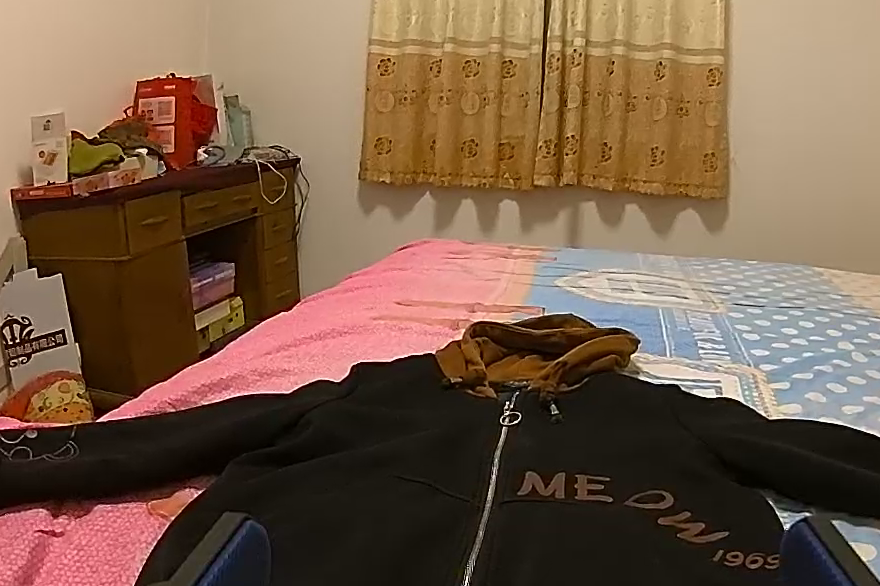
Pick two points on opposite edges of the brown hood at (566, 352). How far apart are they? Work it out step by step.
True span ≈ 24.7 cm
Edge pixels: (439, 366), (638, 345)
Span in pixels = √((638 - 439)² + (366 - 345)²) = 200 px
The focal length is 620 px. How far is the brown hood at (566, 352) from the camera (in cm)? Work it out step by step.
Distance = focal length × true span / span in pixels = 620 × 24.7 / 200 = 76.6 cm
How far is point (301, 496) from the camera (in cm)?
45.2
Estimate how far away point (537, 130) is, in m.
2.253
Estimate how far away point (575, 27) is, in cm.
210.6
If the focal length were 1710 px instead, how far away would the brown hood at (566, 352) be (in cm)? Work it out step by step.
Distance = focal length × true span / span in pixels = 1710 × 24.7 / 200 = 211.2 cm
